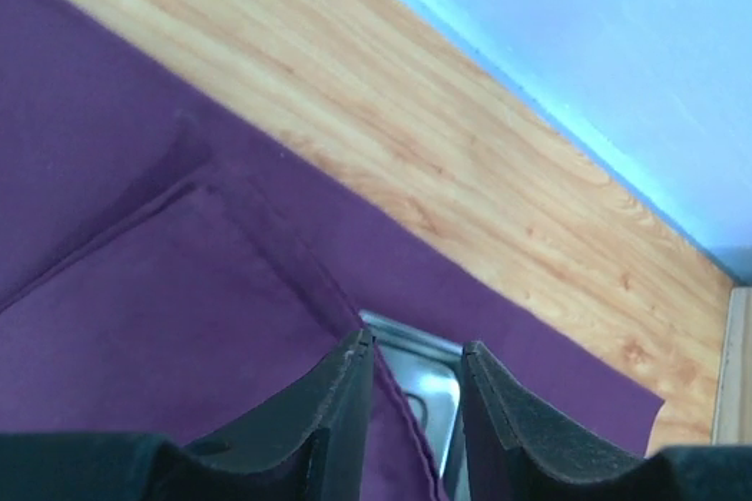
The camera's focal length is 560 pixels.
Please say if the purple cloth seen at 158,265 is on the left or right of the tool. Left, that's it.
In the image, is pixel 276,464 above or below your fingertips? Pixel 276,464 appears below the fingertips in the image.
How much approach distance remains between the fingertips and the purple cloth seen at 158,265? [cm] Approximately 9.7 cm.
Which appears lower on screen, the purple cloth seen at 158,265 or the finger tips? The finger tips are lower in the frame.
